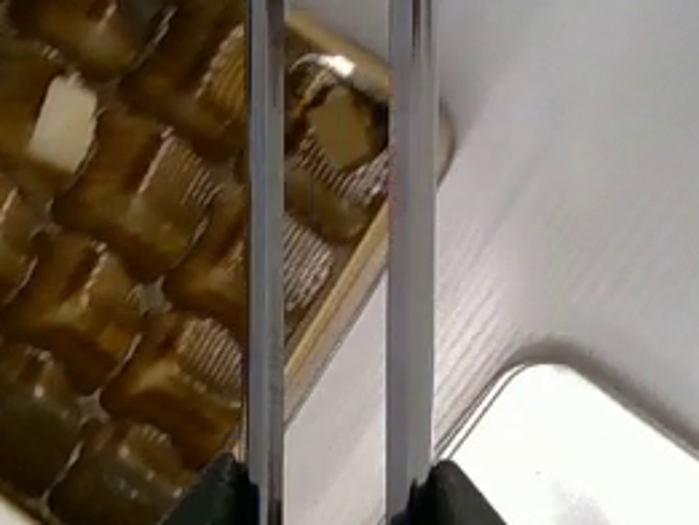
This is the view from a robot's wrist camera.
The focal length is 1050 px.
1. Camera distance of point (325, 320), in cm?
~31.1 centimeters
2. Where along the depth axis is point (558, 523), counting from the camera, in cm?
~34.5 centimeters
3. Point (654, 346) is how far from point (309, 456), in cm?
~12.3 centimeters
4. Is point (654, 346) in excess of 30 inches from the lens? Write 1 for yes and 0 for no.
0
